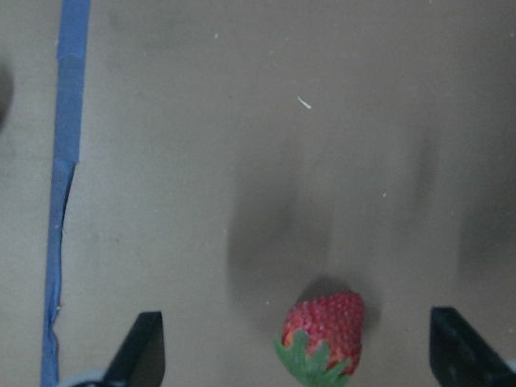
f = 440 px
| left-right and up-down from the gripper axis to the red strawberry | right by 9 mm, down by 7 mm |
| distance camera to the red strawberry | 156 mm |
